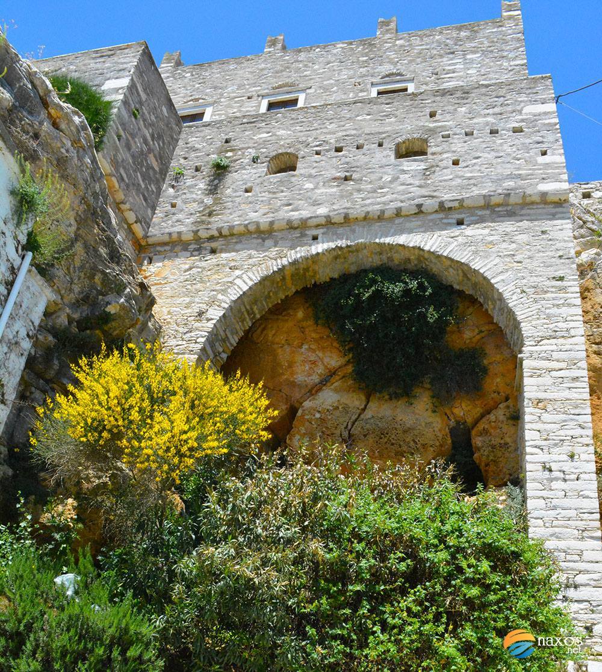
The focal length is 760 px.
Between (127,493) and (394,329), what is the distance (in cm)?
477

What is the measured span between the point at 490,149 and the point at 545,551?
269 inches

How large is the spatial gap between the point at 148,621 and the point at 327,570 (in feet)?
5.50

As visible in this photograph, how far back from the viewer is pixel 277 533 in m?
7.07

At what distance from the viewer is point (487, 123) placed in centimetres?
1255

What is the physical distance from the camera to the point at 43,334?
8.80 m

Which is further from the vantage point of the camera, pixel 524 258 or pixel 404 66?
pixel 404 66

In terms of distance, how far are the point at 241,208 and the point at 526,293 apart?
16.2 feet

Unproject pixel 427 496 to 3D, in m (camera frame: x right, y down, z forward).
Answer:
(1.29, 1.64, 7.78)

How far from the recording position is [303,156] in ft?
43.2

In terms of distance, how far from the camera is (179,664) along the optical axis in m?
6.92

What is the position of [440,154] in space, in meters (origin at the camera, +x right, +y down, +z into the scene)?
(2.26, -2.93, 12.33)

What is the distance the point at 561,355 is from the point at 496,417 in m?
1.46

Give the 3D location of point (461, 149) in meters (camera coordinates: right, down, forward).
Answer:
(2.59, -3.01, 12.29)

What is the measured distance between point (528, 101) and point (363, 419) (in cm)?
602

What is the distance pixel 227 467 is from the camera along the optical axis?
8523 millimetres

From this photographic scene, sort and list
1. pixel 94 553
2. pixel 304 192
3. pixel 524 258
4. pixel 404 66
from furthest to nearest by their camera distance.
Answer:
pixel 404 66 > pixel 304 192 > pixel 524 258 > pixel 94 553

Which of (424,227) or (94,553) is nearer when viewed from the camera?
(94,553)

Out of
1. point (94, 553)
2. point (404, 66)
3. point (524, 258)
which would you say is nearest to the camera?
point (94, 553)

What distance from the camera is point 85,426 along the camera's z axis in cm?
795

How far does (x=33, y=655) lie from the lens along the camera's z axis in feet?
19.1

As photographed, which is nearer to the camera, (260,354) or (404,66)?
(260,354)

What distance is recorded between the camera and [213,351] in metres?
11.3
